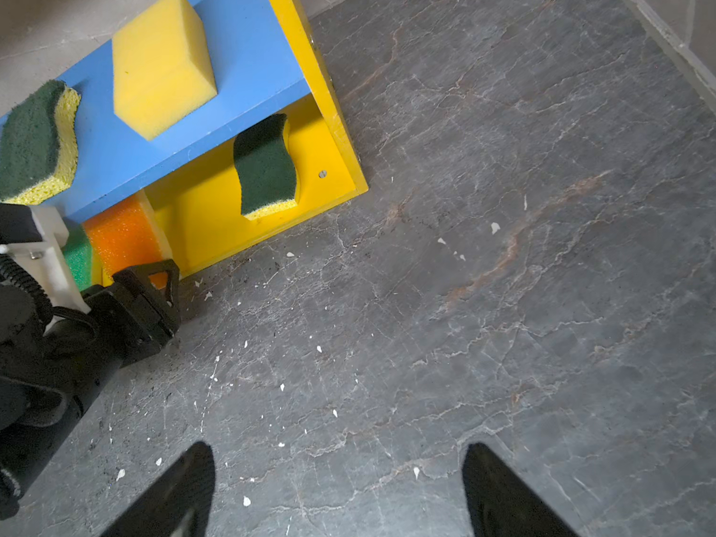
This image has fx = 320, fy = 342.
Seen from the wrist camera, the yellow sponge near (x=164, y=82) is offset from the fingertips by 5in left.
In the left-right direction, the dark-green wavy-edged sponge near (x=262, y=160) is displaced from the claw by 3in left.
To line the gripper up with the yellow sponge near (x=164, y=82) in its own frame, it must move 4in up.
The gripper, to aim squarely at the dark-green wavy-edged sponge near (x=262, y=160), must move in the image up.
Only counting the approach direction, the yellow sponge near (x=164, y=82) is forward of the fingertip plane by 8in.
